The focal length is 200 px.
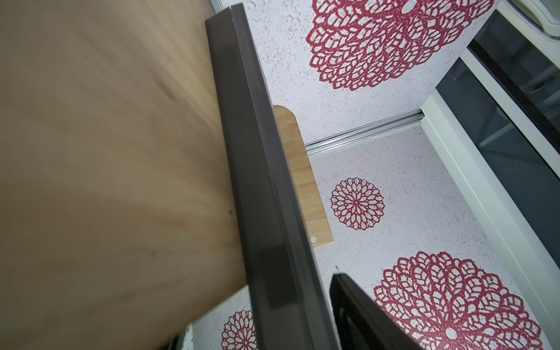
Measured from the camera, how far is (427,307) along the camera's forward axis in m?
0.549

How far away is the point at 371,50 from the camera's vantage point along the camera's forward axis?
411mm

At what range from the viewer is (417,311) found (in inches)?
21.74

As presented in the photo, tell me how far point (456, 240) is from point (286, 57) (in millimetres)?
685

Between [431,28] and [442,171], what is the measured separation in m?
0.437

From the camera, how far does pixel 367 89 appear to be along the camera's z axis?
1.713 ft

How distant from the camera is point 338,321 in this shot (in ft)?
0.273

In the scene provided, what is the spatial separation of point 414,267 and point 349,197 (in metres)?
0.261

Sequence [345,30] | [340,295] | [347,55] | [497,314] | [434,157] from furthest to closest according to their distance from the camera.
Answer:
[434,157] → [497,314] → [347,55] → [345,30] → [340,295]

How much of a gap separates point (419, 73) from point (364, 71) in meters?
0.172

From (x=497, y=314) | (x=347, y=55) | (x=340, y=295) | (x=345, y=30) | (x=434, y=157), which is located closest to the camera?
(x=340, y=295)

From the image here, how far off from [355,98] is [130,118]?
599mm

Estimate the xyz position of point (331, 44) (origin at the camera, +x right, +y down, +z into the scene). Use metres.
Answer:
(0.126, -0.236, 0.381)

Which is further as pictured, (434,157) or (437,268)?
(434,157)

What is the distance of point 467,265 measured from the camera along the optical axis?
0.553 m

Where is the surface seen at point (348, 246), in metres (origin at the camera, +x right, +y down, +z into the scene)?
(0.271, 0.225, 0.645)

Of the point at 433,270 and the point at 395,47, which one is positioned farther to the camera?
the point at 433,270

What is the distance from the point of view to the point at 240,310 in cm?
66.7

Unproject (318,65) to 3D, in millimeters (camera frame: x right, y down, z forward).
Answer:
(112, -218, 422)

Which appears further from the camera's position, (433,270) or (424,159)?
(424,159)

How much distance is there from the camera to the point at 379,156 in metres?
0.695

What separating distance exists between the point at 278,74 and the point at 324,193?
1.417ft

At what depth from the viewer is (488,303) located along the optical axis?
0.519m
